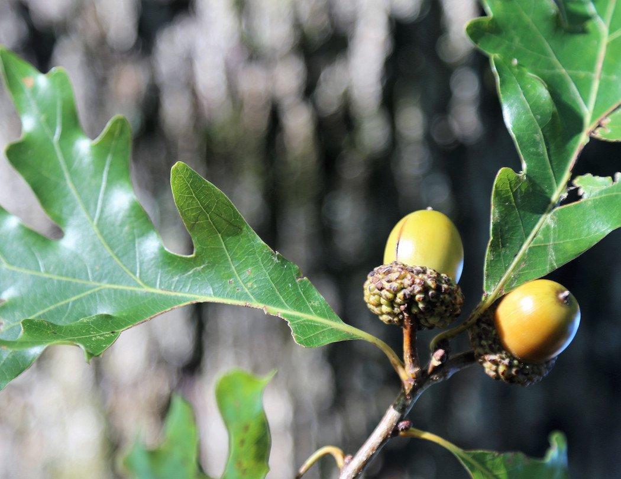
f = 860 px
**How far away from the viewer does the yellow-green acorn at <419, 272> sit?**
Approximately 17.3 cm.

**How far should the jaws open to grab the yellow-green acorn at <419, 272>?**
About 1.7 cm.

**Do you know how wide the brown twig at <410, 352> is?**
Probably around 0.3 cm.

